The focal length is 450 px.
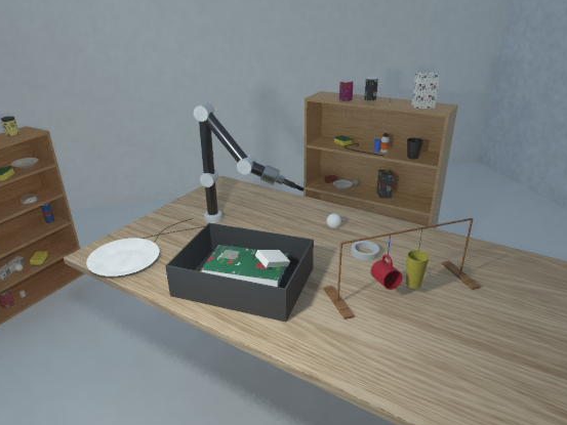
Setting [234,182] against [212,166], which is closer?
[212,166]

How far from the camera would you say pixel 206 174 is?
70.66 inches

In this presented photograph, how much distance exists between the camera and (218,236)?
1.654 metres

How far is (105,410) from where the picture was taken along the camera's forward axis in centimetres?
202.2

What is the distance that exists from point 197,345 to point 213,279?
1190 millimetres

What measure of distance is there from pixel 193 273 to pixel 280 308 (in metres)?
0.291

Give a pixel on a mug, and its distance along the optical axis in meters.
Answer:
(381, 271), 1.394 meters

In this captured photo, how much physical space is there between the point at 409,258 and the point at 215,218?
843 mm

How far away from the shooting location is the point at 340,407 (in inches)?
80.32

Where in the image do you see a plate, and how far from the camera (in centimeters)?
(122, 257), 165.6 centimeters

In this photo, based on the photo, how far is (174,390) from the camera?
2123 millimetres

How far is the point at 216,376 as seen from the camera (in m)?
2.202

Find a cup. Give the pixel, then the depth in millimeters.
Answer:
[415,267], 1384 millimeters

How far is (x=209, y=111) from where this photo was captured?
1.694 metres

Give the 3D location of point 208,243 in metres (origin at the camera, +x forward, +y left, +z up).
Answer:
(1.659, 0.279, -0.114)

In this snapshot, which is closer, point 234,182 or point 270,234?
point 270,234

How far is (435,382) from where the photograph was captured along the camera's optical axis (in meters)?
1.130

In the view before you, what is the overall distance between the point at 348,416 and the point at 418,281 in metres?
0.921

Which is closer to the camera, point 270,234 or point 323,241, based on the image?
point 270,234

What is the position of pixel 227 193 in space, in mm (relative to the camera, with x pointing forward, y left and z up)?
(2174, 275, 95)
